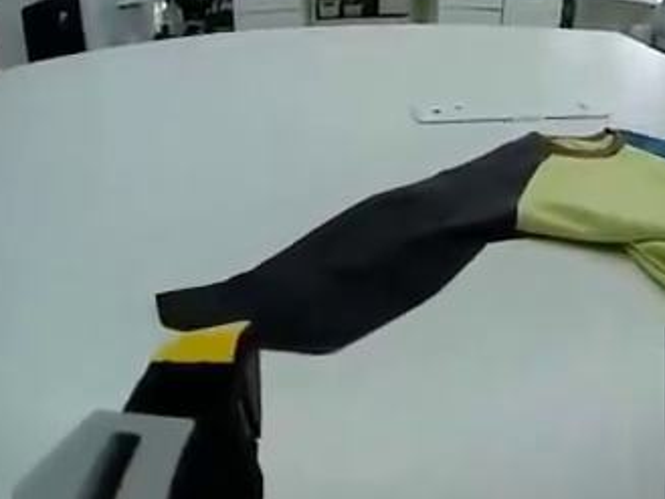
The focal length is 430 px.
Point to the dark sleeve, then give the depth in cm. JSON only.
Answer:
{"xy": [338, 265], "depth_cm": 33.2}

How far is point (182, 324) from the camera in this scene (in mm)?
296

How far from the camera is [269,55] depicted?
0.80 meters

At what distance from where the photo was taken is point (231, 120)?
0.56m

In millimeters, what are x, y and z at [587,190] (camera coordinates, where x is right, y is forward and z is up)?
(246, 360, 50)

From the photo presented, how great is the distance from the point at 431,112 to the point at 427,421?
0.42 meters

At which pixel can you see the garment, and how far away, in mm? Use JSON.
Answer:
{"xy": [601, 213], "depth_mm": 306}

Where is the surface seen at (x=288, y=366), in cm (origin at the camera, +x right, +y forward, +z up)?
(-3.2, 27.0, -7.6)

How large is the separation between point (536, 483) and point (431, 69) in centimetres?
66.4

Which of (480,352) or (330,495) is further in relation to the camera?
(480,352)

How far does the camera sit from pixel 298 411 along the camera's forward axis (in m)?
0.24

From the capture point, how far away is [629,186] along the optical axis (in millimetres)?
355

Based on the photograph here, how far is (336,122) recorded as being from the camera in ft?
1.75

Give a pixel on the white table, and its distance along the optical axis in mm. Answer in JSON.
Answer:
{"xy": [96, 180], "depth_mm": 464}

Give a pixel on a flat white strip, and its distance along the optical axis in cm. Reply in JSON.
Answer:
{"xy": [510, 112], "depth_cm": 52.2}

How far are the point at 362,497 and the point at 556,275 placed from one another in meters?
0.22

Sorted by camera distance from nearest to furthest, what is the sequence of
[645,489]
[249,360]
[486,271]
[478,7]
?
[249,360]
[645,489]
[486,271]
[478,7]

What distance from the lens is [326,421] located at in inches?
9.37

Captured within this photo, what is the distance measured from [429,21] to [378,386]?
2584mm

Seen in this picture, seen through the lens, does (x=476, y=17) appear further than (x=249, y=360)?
Yes

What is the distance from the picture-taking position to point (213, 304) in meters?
0.31
